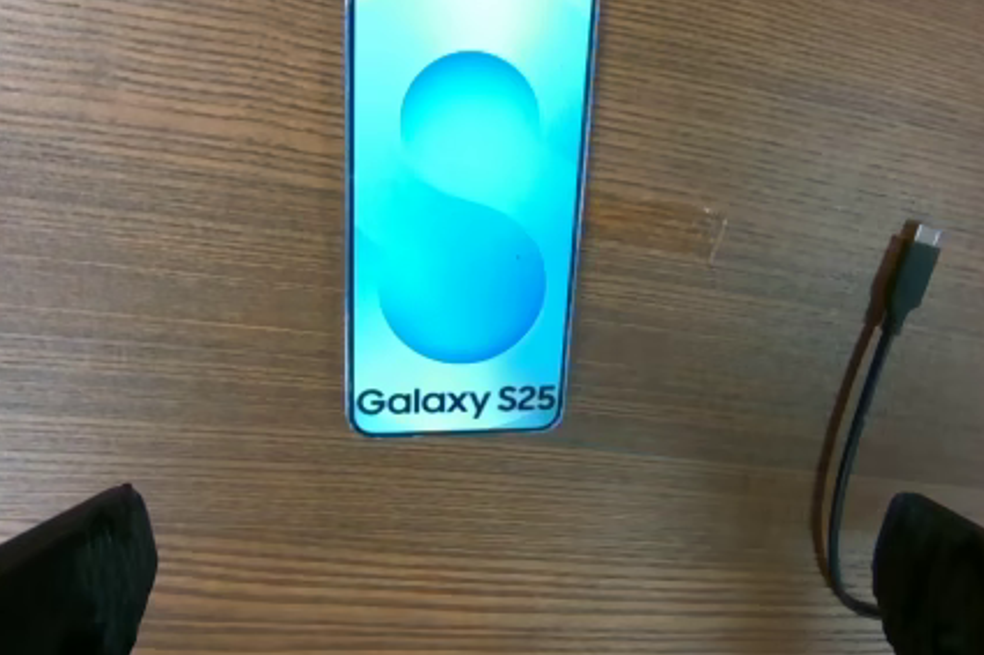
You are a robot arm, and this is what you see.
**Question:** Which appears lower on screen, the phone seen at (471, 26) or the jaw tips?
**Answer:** the jaw tips

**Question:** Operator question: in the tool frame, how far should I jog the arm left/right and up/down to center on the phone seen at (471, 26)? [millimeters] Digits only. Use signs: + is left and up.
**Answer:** [15, 40]

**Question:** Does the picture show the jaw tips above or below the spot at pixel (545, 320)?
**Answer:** below

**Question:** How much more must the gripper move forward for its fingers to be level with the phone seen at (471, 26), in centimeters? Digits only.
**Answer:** 14.4

